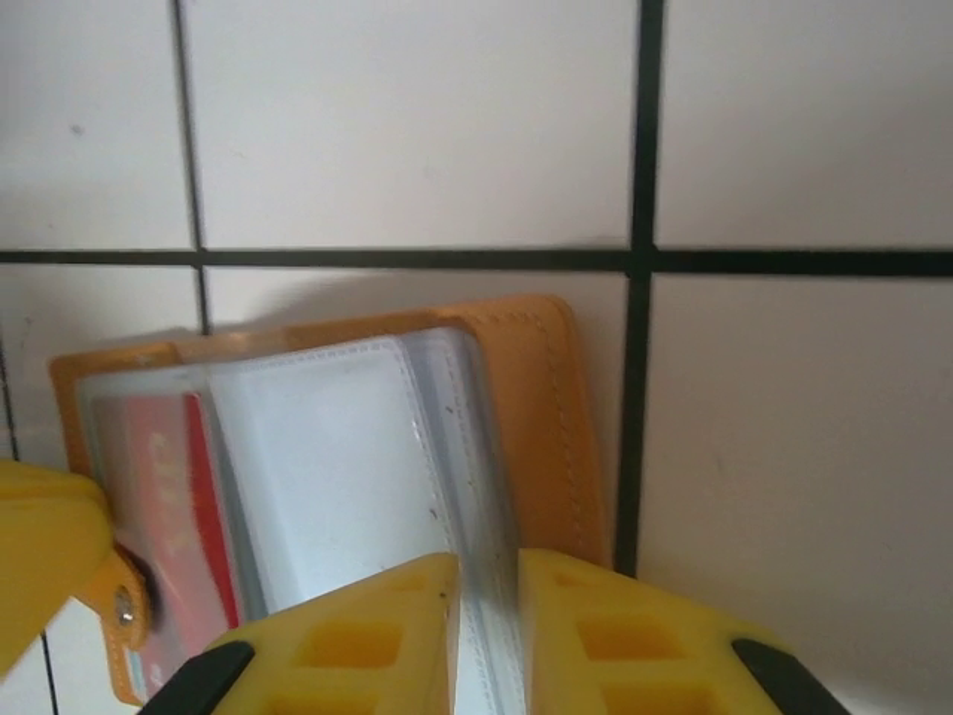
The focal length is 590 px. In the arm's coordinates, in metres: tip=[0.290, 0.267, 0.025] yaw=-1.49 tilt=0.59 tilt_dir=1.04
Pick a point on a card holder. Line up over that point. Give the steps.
Card holder: pixel (544, 404)
Where the gripper would land: (493, 576)
Gap right in the image: about 0.007 m
Gap up in the image: about 0.028 m
Image right, in the arm's axes = (cos(yaw), sin(yaw)) = (cos(-1.49), sin(-1.49)) = (0.081, -0.997)
Image up, in the arm's axes = (-sin(yaw), cos(yaw)) = (0.997, 0.081)
Move = gap right * image right + gap up * image up = 0.007 * (0.081, -0.997) + 0.028 * (0.997, 0.081) = (0.028, -0.005) m
Goal = tip + move = (0.290, 0.267) + (0.028, -0.005) = (0.318, 0.262) m
Distance to move = sqrt(0.028^2 + (-0.005)^2) = 0.028 m
Lined up already (within 0.02 m)? 0.028 >= 0.02, so no
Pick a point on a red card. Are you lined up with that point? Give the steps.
Red card: pixel (186, 493)
Where the gripper would land: (493, 576)
Gap right in the image: about -0.074 m
Gap up in the image: about 0.002 m
Image right, in the arm's axes = (cos(yaw), sin(yaw)) = (cos(-1.49), sin(-1.49)) = (0.081, -0.997)
Image up, in the arm's axes = (-sin(yaw), cos(yaw)) = (0.997, 0.081)
Move = gap right * image right + gap up * image up = -0.074 * (0.081, -0.997) + 0.002 * (0.997, 0.081) = (-0.004, 0.074) m
Goal = tip + move = (0.290, 0.267) + (-0.004, 0.074) = (0.286, 0.341) m
Distance to move = sqrt((-0.004)^2 + 0.074^2) = 0.074 m
Lined up (within 0.02 m)? 0.074 >= 0.02, so no
